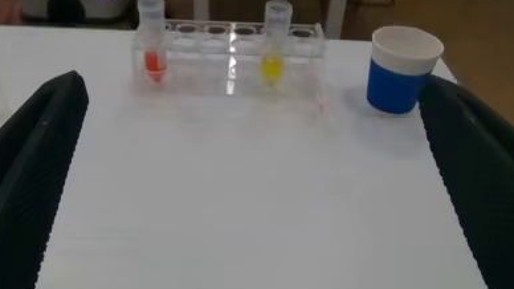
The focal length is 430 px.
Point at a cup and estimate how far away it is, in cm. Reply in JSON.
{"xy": [411, 62], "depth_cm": 46.8}
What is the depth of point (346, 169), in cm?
46.1
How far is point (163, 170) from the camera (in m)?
0.458
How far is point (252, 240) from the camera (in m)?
0.389
